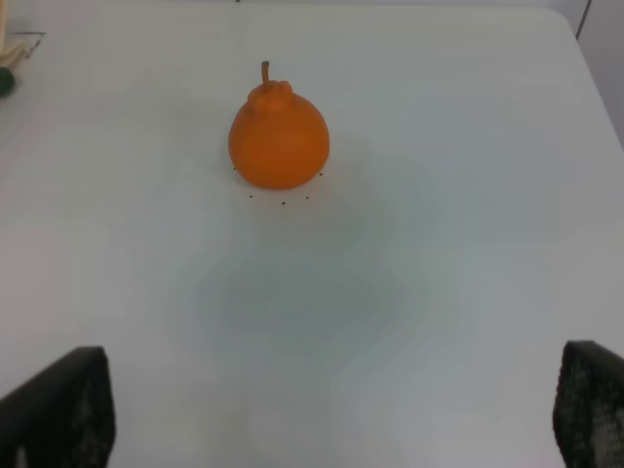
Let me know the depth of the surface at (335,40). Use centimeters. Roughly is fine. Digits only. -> 65
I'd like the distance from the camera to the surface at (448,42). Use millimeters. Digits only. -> 652
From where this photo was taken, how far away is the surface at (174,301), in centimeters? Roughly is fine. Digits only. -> 42
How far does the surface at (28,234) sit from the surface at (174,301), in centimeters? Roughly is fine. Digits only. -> 14
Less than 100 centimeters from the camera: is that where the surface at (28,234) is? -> yes
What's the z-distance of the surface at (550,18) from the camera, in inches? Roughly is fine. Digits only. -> 27
